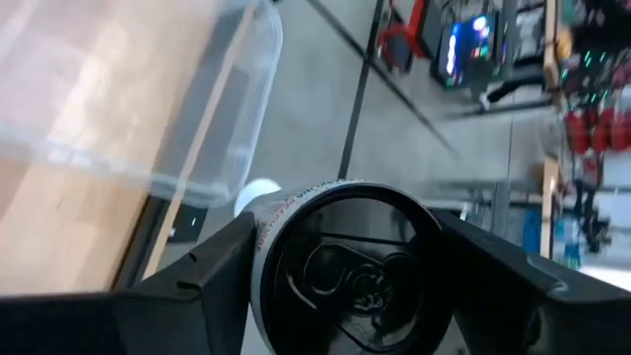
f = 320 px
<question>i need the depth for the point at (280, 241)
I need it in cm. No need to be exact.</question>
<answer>9</answer>
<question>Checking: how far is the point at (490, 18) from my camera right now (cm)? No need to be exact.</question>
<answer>279</answer>
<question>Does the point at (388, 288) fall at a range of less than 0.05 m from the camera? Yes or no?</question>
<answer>no</answer>
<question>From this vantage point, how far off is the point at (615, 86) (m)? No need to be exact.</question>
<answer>2.74</answer>
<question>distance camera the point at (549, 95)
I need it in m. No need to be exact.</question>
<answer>2.91</answer>
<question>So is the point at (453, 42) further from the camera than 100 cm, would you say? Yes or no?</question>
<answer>yes</answer>
